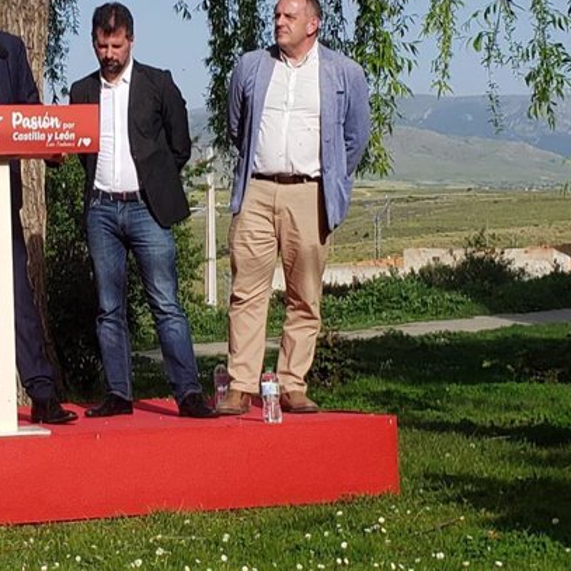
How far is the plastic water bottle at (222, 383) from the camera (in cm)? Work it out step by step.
Edges: (217, 364), (219, 407)
Actual size ≈ 18.5 cm
Size in the image = √((219 - 217)² + (407 - 364)²) = 43 px
Focal length ≈ 1590 px
Depth = focal length · actual size / size in the image = 1590 · 18.5 / 43 = 684.1 cm
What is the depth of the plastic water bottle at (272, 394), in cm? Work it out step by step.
Edges: (268, 371), (273, 423)
Actual size ≈ 21.4 cm
Size in the image = √((273 - 268)² + (423 - 371)²) = 52 px
Depth = focal length · actual size / size in the image = 1590 · 21.4 / 52 = 654.3 cm
